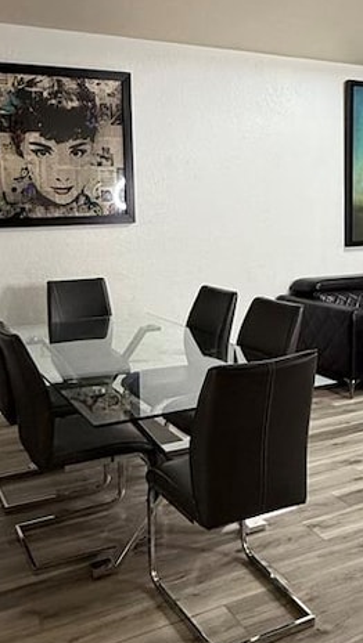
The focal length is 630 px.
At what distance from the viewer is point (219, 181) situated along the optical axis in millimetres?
4911

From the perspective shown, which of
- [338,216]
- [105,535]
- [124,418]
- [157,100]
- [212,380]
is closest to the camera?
[212,380]

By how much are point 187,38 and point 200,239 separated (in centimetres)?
150

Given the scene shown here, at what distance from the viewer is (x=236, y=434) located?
6.68 ft

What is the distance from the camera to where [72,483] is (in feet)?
11.2

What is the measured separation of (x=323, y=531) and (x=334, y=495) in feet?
1.15

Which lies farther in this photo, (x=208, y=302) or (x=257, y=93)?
(x=257, y=93)

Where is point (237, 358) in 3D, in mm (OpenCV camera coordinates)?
(287, 174, 3159)

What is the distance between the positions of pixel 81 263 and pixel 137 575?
8.29ft

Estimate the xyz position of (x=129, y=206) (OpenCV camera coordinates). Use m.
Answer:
(-0.37, -0.86, 4.61)

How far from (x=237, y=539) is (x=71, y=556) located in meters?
0.71

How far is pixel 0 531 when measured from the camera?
2.93 metres

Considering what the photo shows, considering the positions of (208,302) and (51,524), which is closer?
(51,524)

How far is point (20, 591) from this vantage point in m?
2.50

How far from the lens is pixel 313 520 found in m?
2.92

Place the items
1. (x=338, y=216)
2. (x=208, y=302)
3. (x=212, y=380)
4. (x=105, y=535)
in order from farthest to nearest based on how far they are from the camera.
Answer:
(x=338, y=216)
(x=208, y=302)
(x=105, y=535)
(x=212, y=380)

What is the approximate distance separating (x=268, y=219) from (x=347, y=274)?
3.32ft

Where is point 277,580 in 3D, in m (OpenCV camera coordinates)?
(0.37, 0.96, 2.42)

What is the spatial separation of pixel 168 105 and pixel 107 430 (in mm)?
2807

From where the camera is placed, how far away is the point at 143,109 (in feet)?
15.0

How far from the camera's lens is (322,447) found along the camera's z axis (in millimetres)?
3763

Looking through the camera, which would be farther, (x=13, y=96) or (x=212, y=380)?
(x=13, y=96)

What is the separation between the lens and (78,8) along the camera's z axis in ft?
12.3
